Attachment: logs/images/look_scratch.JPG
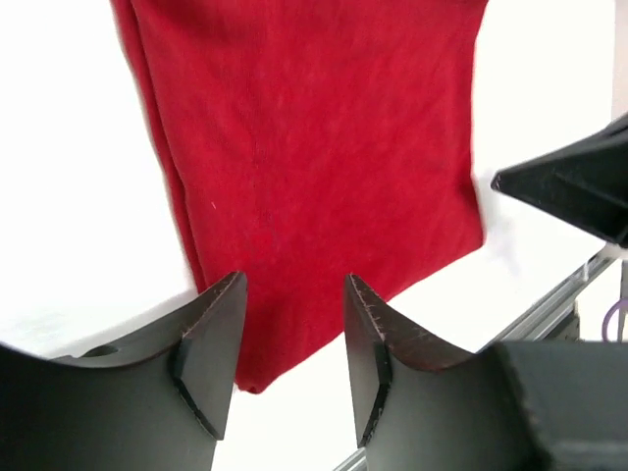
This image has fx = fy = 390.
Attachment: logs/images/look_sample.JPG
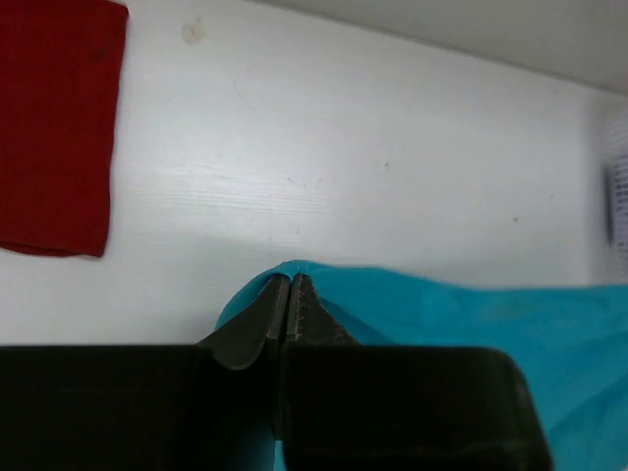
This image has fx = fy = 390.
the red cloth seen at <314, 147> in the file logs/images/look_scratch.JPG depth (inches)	8.2
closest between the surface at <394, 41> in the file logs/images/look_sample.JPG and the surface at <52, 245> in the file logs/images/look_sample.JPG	surface at <52, 245> in the file logs/images/look_sample.JPG
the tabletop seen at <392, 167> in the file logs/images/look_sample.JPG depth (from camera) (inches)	18.5
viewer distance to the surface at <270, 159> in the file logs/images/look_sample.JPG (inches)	16.9
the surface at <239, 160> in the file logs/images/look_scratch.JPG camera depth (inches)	7.0
